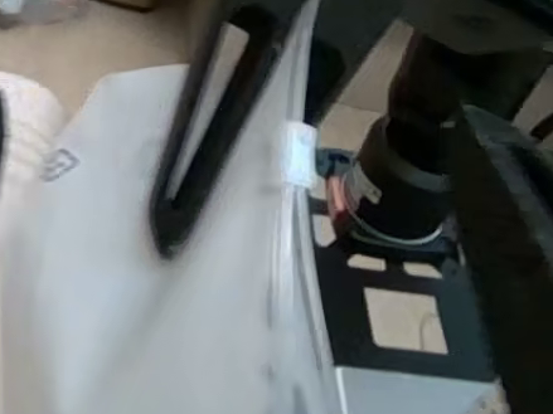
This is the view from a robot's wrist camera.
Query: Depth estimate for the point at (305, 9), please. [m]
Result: Estimated at 0.189 m.
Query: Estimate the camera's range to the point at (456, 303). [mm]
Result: Close to 656 mm.
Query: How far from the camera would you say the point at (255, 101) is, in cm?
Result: About 18.5 cm from the camera.
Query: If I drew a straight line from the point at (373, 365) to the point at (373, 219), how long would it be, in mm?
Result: Somewhere around 123 mm.
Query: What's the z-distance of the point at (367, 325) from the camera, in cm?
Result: 61.6 cm, roughly.
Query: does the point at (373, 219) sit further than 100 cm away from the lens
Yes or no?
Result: No.
